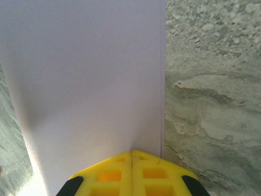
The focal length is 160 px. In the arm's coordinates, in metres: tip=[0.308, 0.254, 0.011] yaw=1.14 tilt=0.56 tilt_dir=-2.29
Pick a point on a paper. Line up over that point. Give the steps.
Paper: pixel (89, 74)
Spot straight below the gripper: (132, 158)
Error right in the image ≈ -0.024 m
Error up in the image ≈ 0.048 m
Image right, in the arm's axes = (cos(yaw), sin(yaw)) = (cos(1.14), sin(1.14)) = (0.418, 0.909)
Image up, in the arm's axes = (-sin(yaw), cos(yaw)) = (-0.909, 0.418)
Move = error right × image right + error up × image up = -0.024 × (0.418, 0.909) + 0.048 × (-0.909, 0.418) = (-0.054, -0.002) m
Target = tip + move = (0.308, 0.254) + (-0.054, -0.002) = (0.254, 0.252) m
Length of the move = √((-0.054)² + (-0.002)²) = 0.054 m
Lined up before moving (within 0.02 m)? 0.054 ≥ 0.02, so no
